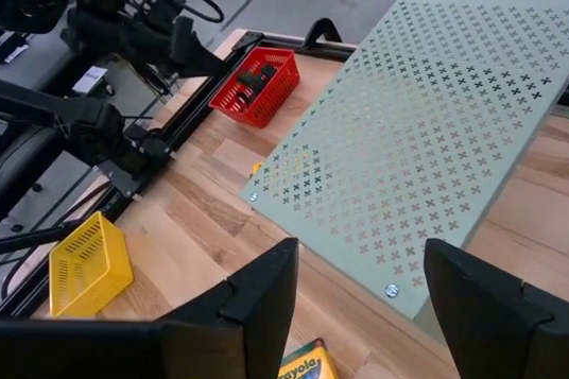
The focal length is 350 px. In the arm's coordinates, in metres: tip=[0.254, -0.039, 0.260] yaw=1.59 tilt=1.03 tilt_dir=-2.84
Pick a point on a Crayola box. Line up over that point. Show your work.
Crayola box: at (306, 364)
Going straight down, the gripper lands at: (466, 369)
Offset right in the picture ≈ -0.149 m
Offset up in the picture ≈ 0.009 m
Picture right, in the arm's axes = (cos(yaw), sin(yaw)) = (cos(1.59), sin(1.59)) = (-0.019, 1.000)
Picture up, in the arm's axes = (-sin(yaw), cos(yaw)) = (-1.000, -0.019)
Move = offset right × picture right + offset up × picture up = -0.149 × (-0.019, 1.000) + 0.009 × (-1.000, -0.019) = (-0.006, -0.149) m
Target = tip + move = (0.254, -0.039) + (-0.006, -0.149) = (0.248, -0.188) m
Distance to move = √((-0.006)² + (-0.149)²) = 0.149 m
Lined up before moving (within 0.02 m)? 0.149 ≥ 0.02, so no
